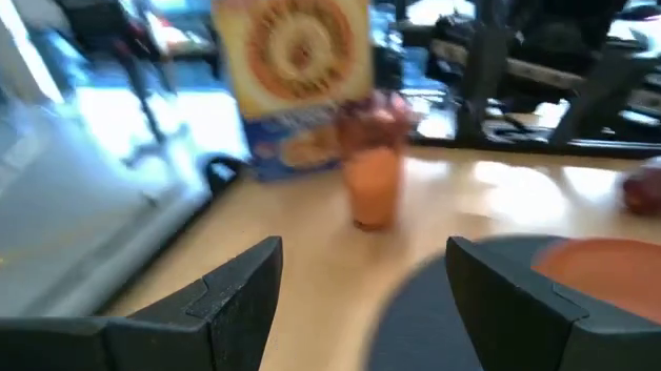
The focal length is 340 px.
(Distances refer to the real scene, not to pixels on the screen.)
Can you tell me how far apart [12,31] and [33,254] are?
3.017m

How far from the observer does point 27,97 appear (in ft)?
12.366

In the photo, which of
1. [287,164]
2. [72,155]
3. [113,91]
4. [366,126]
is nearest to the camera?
[366,126]

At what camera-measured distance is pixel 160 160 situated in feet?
8.659

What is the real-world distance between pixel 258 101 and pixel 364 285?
0.940 ft

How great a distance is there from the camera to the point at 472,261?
88 mm

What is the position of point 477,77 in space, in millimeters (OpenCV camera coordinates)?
(105, -78, 244)

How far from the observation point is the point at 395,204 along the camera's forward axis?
42.2cm

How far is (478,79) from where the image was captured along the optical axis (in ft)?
0.796

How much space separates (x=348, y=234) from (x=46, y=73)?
4.687 meters

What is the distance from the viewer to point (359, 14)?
17.60 inches

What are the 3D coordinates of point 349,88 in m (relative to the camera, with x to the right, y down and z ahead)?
(0.028, -0.141, 0.500)

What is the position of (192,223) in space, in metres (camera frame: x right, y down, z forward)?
(-0.190, 0.052, 0.467)

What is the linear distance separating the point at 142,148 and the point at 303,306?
117.40 inches

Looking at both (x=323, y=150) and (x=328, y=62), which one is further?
(x=323, y=150)

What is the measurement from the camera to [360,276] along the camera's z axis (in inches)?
14.53

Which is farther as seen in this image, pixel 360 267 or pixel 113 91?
pixel 113 91

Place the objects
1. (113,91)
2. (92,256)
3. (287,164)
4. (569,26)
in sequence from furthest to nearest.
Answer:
(113,91), (92,256), (287,164), (569,26)

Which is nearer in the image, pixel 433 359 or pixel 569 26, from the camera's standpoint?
pixel 569 26

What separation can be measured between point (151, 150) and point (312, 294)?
113.32 inches

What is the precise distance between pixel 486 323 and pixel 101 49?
2.699 meters

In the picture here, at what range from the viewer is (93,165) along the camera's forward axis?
266.4cm

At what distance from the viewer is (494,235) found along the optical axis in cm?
40.5
